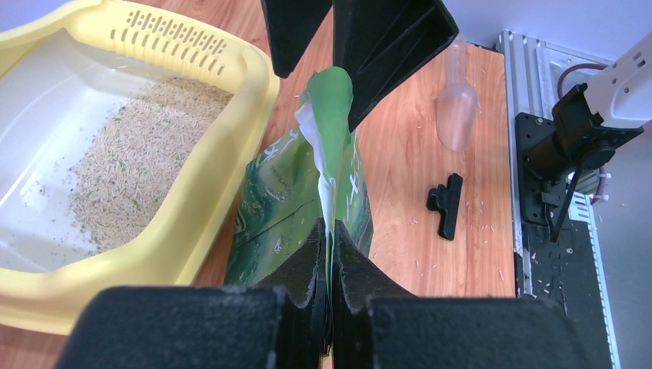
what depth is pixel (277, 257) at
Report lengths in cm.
24.0 centimetres
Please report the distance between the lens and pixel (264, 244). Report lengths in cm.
26.7 centimetres
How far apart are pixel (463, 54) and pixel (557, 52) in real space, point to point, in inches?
9.1 inches
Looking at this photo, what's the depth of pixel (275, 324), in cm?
3.2 centimetres
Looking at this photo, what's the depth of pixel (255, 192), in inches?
11.7 inches
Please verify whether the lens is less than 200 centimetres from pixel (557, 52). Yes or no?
yes
